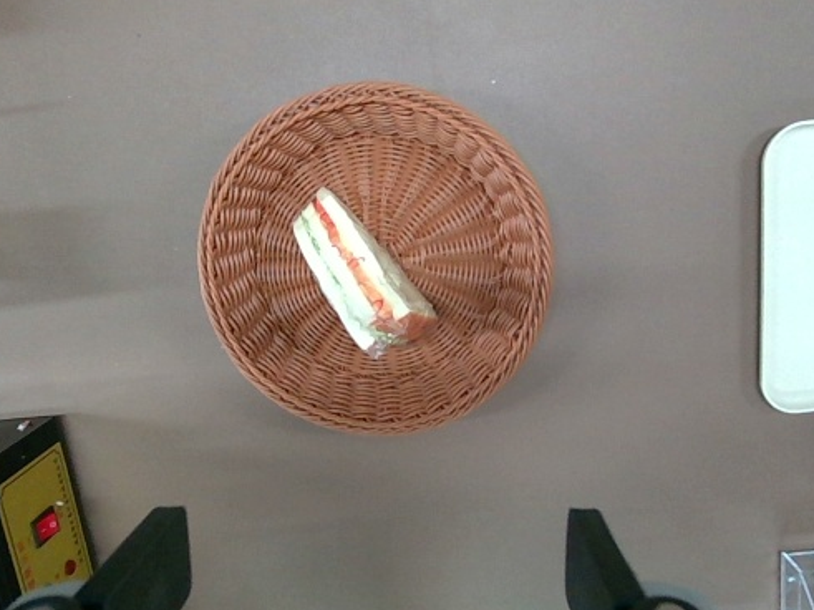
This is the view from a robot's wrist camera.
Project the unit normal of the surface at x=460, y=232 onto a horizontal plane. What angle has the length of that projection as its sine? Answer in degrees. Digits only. 1
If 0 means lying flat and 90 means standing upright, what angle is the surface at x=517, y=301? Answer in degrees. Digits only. 60
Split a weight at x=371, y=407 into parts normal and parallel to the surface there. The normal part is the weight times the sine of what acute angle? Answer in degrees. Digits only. 35
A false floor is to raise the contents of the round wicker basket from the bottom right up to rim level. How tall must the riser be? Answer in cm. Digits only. 4.5
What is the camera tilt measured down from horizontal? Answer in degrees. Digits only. 77
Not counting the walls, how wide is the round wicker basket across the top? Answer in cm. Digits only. 27.7
